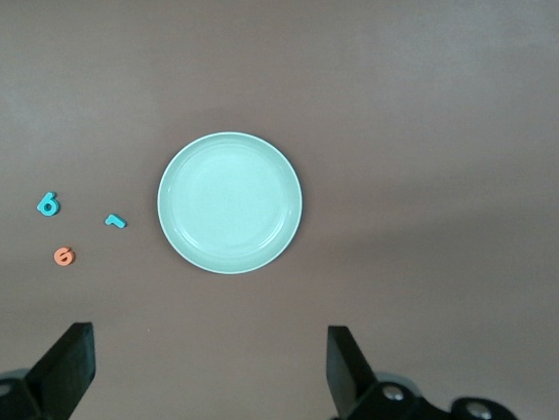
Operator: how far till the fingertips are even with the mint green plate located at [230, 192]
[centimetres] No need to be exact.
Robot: 41 cm
